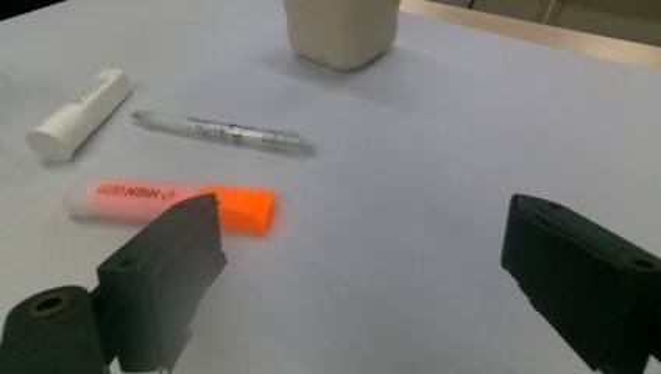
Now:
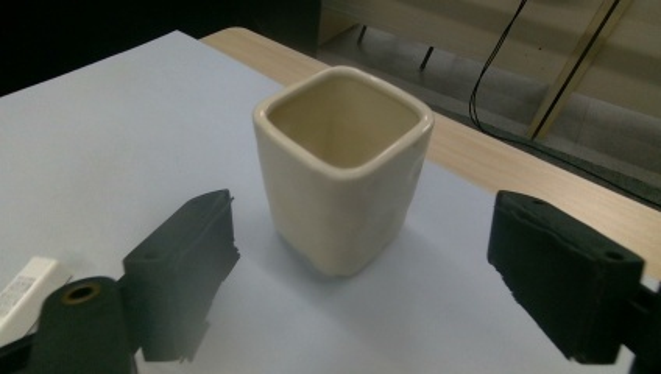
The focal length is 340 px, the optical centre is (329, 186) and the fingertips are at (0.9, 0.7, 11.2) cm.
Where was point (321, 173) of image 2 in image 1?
out of view
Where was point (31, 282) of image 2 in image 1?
[106, 80]
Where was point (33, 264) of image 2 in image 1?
[105, 72]
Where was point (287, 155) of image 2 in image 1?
out of view
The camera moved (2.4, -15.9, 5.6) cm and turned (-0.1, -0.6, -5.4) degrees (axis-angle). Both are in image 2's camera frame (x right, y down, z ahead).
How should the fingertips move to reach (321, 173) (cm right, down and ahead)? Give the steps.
Match in image 1: out of view, so can't triangulate
Depth by eye ≈ 16.2 cm
Right of the camera = (x − centre x) × depth / focal length = (321 − 329) × 16.2 / 340 = -0.4 cm
Down from the camera = (y − centre y) × depth / focal length = (173 − 186) × 16.2 / 340 = -0.6 cm
From the fingertips = (right, down, depth) − fingertips = (-0.4, -0.6, 16.2) − (0.9, 0.7, 11.2) = (-1.3, -1.3, 5.0) cm
Would the fingertips close on that exact spot? no
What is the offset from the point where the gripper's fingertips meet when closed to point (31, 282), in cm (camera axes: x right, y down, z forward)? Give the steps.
Match in image 1: (106, 80)
Lens distortion: small
With the camera's turn undone = (106, 80) rotated by (0.1, 0.6, 5.4) degrees = (122, 60)
Parallax in y = 60 − 282 = -222 px
Pixels from centre = 60 − 186 = -126 px
Depth = (focal length × move down − pixels from centre × move ahead) / parallax = (340 × (-15.9) − (-126) × 5.6) / (-222) = (-5406 − (-705.6)) / (-222) = -4700.4 / (-222) = 21.2 cm
Right of the camera ≈ -18.8 cm
Down from the camera ≈ 6.1 cm
From the fingertips = (right, down, depth) − fingertips = (-18.8, 6.1, 21.2) − (0.9, 0.7, 11.2) = (-19.7, 5.4, 10.0) cm
Would the fingertips close on that exact spot? no
